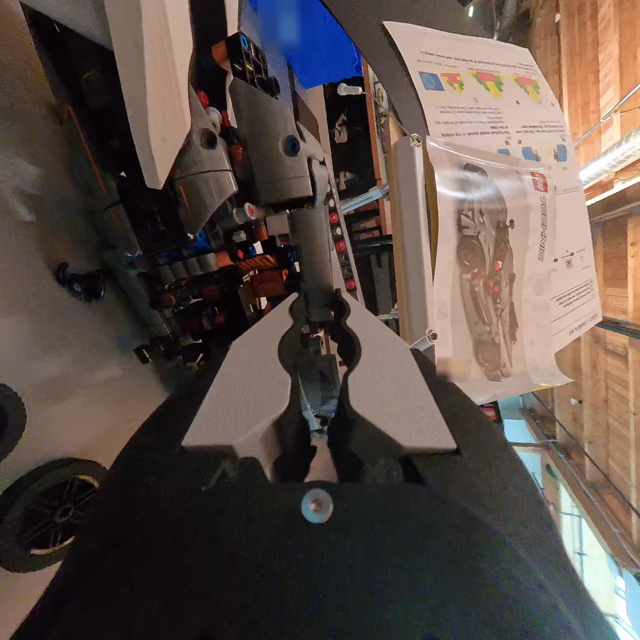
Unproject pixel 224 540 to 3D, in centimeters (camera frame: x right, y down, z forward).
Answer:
(-1.6, 3.7, 4.5)

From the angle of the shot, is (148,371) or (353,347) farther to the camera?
(148,371)

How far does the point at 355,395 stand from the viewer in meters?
0.08

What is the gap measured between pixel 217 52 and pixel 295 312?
123 millimetres

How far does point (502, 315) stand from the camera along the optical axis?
0.987 ft

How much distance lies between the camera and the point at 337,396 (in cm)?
15.1

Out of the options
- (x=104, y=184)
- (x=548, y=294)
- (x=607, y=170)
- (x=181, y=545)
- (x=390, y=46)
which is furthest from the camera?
(x=607, y=170)

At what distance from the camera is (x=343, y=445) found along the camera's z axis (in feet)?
0.52

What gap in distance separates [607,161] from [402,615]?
4.23 m

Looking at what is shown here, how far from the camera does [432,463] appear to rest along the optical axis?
0.198 feet

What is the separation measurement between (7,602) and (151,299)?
5.66 inches

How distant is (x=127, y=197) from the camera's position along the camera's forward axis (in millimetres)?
117

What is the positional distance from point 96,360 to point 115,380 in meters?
0.02

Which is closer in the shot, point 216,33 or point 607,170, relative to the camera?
point 216,33

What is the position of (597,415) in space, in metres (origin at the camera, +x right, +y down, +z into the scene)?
(4.719, 1.624, 4.567)

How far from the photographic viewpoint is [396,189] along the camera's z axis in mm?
276

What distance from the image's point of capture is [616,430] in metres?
4.24

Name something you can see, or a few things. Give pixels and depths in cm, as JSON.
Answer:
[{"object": "long grey panel", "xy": [313, 256], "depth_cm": 12.8}, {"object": "bagged instruction booklet", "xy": [485, 259], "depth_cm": 28.5}, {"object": "car", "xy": [263, 156], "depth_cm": 11.3}]
